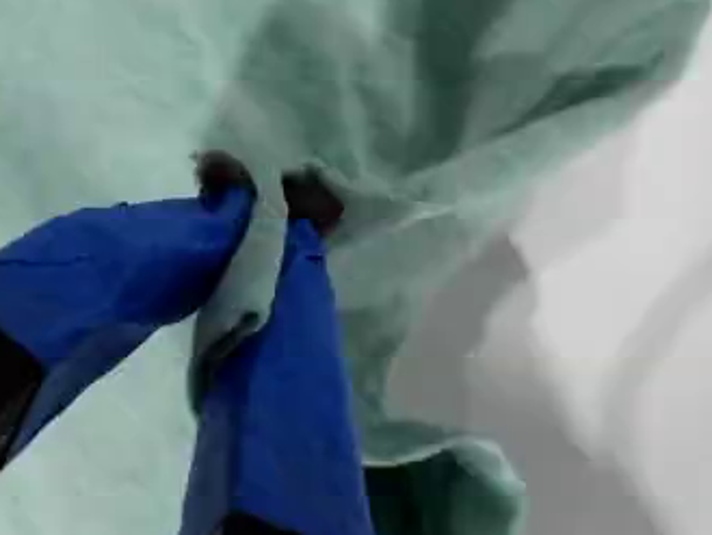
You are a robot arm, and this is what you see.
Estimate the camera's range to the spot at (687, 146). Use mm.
roughly 211 mm
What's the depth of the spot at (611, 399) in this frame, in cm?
roughly 22.8 cm
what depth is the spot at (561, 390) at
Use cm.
roughly 23.1 cm
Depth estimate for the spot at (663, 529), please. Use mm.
roughly 231 mm
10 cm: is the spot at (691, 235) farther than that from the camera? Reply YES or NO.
YES
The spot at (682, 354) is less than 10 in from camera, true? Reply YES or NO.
YES
